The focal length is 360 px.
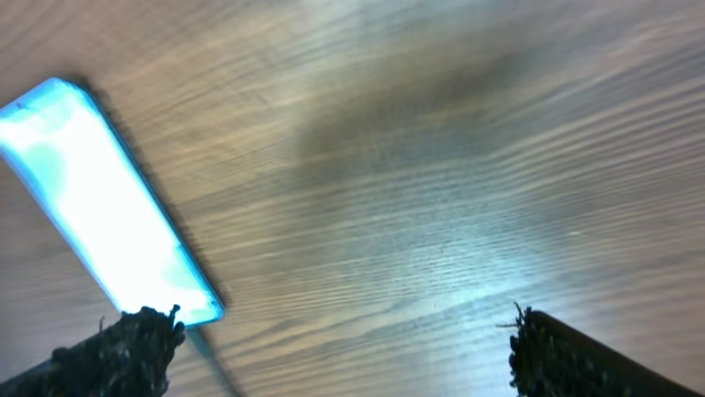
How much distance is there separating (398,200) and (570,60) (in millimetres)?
92

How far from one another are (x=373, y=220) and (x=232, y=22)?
0.374 feet

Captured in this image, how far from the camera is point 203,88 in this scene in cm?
17.5

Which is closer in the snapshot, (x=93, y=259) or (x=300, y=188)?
(x=300, y=188)

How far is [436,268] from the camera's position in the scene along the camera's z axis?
0.19m

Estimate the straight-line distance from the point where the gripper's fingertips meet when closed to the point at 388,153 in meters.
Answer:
0.10

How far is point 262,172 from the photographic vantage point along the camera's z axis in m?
0.19

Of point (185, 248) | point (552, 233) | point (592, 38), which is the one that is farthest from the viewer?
point (185, 248)

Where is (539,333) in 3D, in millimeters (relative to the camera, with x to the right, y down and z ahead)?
(46, 33, 86)

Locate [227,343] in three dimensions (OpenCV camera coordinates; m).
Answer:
(-0.084, 0.101, 0.245)

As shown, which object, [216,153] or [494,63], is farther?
[216,153]

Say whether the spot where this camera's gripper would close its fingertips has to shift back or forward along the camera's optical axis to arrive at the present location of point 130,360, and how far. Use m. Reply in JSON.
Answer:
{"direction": "back", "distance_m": 0.019}

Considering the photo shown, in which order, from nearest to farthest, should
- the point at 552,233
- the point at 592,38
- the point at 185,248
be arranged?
the point at 592,38 < the point at 552,233 < the point at 185,248

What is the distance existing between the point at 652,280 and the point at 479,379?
0.11 metres

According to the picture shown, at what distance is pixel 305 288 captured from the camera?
212 mm

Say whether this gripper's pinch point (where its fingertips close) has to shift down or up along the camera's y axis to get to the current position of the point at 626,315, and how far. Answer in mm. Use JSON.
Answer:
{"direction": "down", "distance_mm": 26}

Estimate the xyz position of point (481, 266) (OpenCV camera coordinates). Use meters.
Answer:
(0.068, 0.036, 0.184)

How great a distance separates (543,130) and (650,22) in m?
0.05

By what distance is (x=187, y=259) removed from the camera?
0.715 ft

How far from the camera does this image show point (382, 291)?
0.664ft

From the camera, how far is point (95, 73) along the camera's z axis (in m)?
0.18

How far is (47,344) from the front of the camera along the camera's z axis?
28.9 cm

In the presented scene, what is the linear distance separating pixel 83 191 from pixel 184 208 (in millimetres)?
61

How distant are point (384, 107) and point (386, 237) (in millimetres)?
67

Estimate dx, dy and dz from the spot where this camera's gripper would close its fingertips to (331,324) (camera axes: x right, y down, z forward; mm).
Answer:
(-11, 44, 125)

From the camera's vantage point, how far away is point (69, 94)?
183 millimetres

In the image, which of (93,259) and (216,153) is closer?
(216,153)
